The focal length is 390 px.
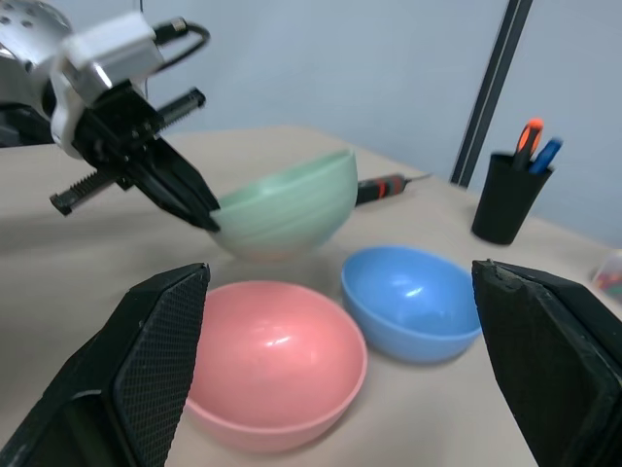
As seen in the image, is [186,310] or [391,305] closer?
[186,310]

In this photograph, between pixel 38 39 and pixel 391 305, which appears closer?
pixel 38 39

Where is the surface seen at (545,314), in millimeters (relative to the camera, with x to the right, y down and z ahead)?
(43, 15, 68)

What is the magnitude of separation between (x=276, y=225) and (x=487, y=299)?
18.9 centimetres

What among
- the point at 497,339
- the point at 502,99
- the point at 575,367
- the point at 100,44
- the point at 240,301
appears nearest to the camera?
the point at 575,367

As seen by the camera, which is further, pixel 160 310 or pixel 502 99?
pixel 502 99

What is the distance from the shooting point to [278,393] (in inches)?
10.54

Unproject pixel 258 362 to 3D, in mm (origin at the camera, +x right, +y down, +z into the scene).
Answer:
(-35, 96, 284)

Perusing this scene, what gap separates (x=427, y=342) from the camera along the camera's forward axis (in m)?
0.28

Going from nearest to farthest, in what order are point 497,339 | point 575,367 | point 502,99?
1. point 575,367
2. point 497,339
3. point 502,99

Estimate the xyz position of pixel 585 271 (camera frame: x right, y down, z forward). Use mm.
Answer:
(378, 53, 509)

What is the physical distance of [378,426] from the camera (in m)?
0.26

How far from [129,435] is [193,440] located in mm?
196

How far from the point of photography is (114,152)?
0.788ft

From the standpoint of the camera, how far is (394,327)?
27.5cm

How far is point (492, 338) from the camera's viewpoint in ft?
0.29

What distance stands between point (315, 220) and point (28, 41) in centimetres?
21.4

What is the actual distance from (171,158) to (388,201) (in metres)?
0.42

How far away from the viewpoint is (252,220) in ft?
0.86

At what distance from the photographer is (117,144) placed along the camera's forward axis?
0.765 feet

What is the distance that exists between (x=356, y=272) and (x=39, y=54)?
28.7 cm

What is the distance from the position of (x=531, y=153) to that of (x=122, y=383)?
56.7cm

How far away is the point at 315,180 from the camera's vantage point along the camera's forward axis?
26.4 centimetres
